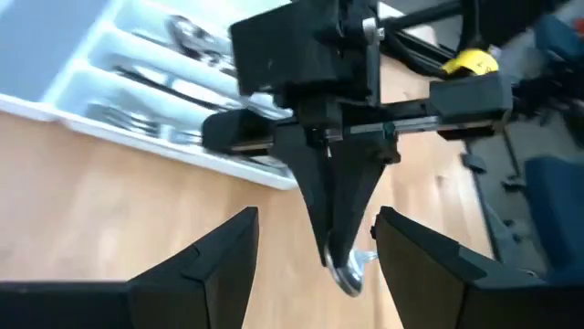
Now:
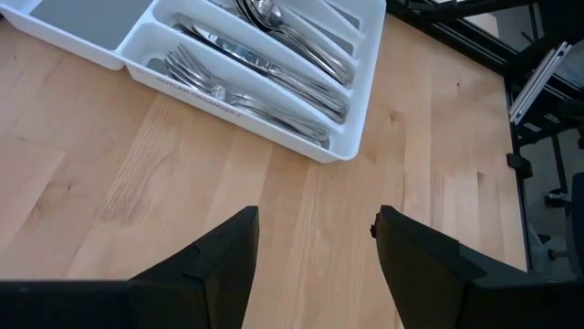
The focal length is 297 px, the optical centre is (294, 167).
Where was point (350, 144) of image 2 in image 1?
hidden
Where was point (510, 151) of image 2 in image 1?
[464, 152]
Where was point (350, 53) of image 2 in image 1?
hidden
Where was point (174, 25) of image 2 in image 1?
[112, 68]
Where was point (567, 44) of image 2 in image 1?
[494, 47]
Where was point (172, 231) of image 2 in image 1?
hidden
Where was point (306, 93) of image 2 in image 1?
hidden
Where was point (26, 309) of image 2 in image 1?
on the gripper
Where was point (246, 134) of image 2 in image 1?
[201, 171]
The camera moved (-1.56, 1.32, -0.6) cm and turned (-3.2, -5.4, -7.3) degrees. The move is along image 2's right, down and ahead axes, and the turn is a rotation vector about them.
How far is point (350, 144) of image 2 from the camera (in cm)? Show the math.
Match in image 1: hidden, so can't triangulate
Estimated depth: about 34.1 cm
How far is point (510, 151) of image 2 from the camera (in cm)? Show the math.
Match in image 1: (464, 152)
Lens distortion: small
With the camera's turn undone = (464, 152) rotated by (3.2, 5.4, 7.3) degrees = (505, 159)
Parallax in y = 159 - 151 = 8 px, too small to triangulate
Estimated depth: about 52.2 cm
